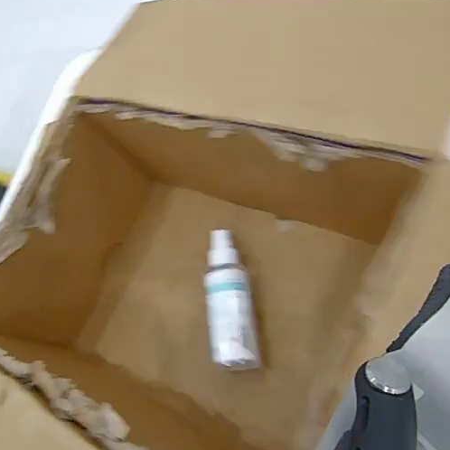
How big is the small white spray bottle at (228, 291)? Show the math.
Real size ≈ 12.8 cm
Opposite edges: (222, 230), (237, 370)
Apparent size = √((237 − 222)² + (370 − 230)²) = 141 px
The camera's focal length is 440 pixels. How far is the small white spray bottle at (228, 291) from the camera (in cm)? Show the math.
Distance = focal length × real size ÷ apparent size = 440 × 12.8 ÷ 141 = 39.9 cm
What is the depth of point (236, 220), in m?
0.446
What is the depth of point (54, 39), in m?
1.916
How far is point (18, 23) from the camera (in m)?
2.108
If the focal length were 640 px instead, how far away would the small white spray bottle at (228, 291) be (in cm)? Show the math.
Distance = focal length × real size ÷ apparent size = 640 × 12.8 ÷ 141 = 58.1 cm
